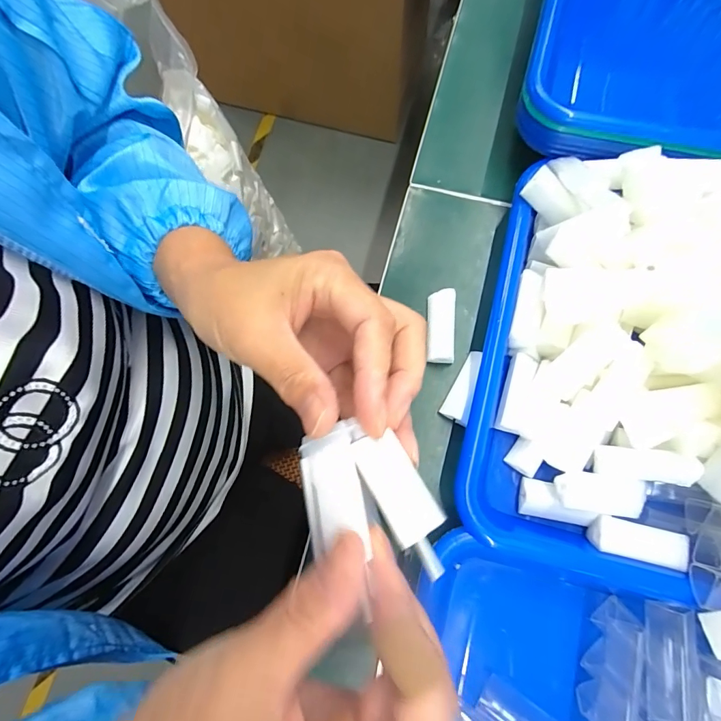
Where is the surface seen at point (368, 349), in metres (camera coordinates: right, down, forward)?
(0.004, -0.004, 0.166)

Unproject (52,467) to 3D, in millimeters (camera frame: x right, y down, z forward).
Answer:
(-152, 54, 206)

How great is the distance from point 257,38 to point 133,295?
3.647 ft

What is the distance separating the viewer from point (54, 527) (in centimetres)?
22.7

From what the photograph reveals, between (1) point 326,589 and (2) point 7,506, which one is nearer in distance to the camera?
(1) point 326,589

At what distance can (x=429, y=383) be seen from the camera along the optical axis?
262 millimetres

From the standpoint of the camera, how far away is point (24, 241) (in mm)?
180

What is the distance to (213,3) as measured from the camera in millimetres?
975

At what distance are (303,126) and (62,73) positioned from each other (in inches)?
45.76

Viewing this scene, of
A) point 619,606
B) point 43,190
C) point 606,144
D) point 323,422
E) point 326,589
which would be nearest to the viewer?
point 326,589

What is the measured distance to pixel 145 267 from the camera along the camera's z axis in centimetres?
24.2

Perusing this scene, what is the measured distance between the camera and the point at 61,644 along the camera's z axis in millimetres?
222

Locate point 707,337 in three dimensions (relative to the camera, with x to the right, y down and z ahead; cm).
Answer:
(16.9, -1.1, 18.8)

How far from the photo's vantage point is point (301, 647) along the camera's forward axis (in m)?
0.127

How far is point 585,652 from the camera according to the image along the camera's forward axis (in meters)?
0.206

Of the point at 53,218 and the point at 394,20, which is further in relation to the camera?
the point at 394,20

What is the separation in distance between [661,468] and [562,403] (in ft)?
0.188

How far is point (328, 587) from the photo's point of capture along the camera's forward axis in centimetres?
12.8

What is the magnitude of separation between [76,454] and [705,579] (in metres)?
0.324

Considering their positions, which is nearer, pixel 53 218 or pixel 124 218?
pixel 53 218

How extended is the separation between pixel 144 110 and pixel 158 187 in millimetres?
79

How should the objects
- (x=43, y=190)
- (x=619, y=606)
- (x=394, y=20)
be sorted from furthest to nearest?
(x=394, y=20)
(x=619, y=606)
(x=43, y=190)

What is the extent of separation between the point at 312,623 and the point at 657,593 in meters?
0.178
